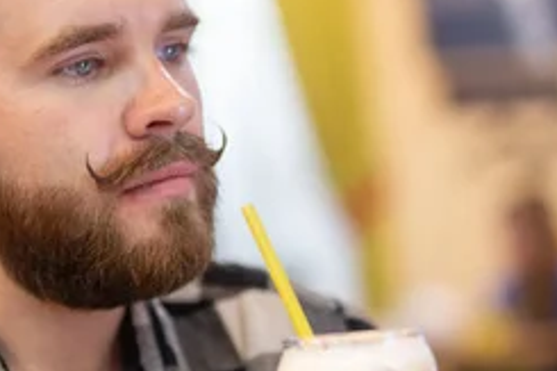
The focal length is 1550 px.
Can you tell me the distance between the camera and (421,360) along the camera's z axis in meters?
1.14

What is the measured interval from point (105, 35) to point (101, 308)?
10.5 inches

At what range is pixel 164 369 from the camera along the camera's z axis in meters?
1.61

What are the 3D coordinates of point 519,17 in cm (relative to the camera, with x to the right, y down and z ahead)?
(91, -64, 597)

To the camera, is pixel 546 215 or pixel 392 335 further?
pixel 546 215

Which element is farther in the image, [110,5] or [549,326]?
[549,326]

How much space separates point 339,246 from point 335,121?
46 cm

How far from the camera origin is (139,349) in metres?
1.62

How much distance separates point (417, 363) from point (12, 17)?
62cm

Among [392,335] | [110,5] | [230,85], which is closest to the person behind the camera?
[392,335]

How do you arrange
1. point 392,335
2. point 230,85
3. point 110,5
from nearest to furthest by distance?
point 392,335
point 110,5
point 230,85

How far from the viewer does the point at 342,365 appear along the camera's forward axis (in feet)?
3.65

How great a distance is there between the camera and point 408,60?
5.89 metres

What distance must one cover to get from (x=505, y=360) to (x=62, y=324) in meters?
3.76

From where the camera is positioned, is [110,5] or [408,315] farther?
[408,315]

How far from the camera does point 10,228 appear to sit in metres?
1.52

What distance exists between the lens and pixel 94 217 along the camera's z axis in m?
1.47

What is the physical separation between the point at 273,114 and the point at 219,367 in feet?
12.5

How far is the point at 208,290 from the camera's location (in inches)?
69.0

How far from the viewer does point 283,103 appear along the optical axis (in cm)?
550

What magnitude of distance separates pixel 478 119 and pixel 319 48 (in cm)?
69

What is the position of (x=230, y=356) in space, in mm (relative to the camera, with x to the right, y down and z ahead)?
(-52, 185, 1684)

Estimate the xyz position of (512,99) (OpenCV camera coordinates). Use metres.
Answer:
(0.89, -0.33, 5.96)
